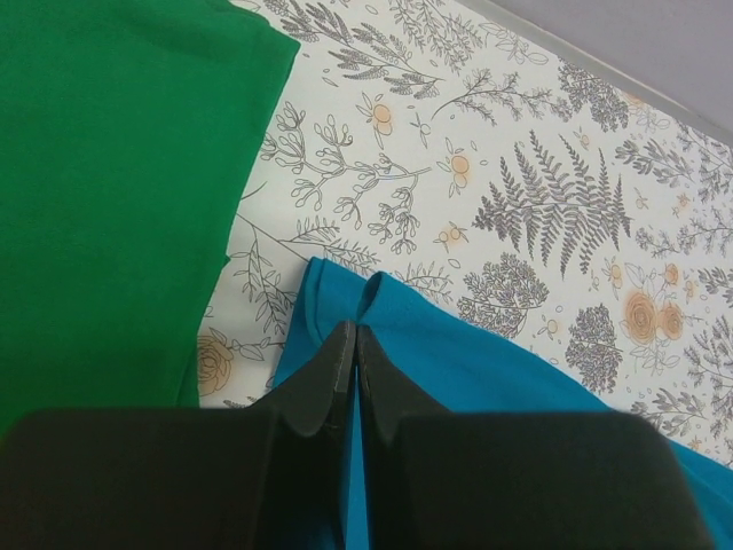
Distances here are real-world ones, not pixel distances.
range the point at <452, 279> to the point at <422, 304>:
2.8 cm
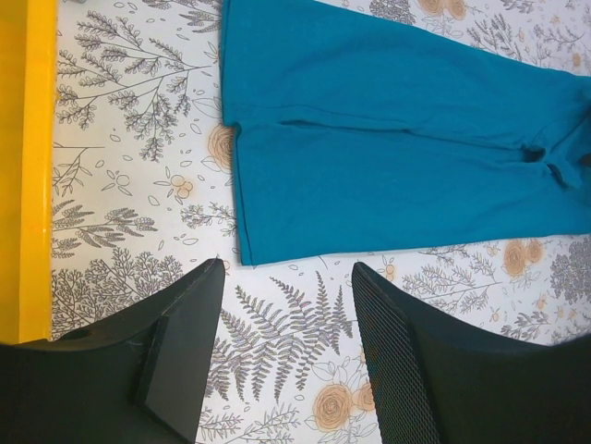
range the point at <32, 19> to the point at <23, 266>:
12.1 cm
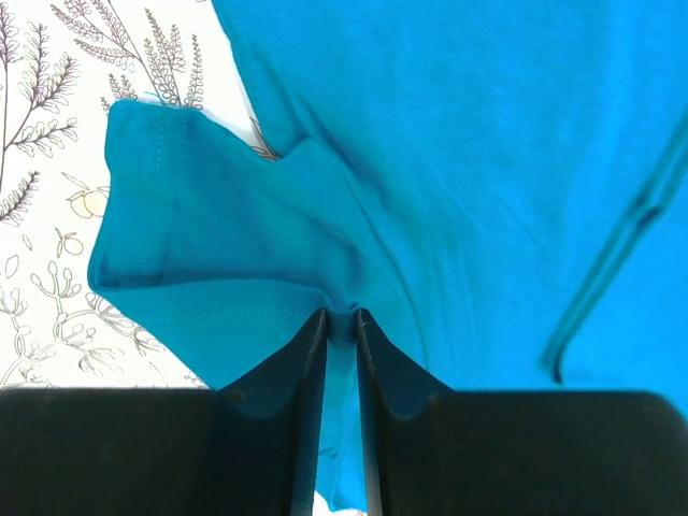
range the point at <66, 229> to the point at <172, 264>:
3.8 cm
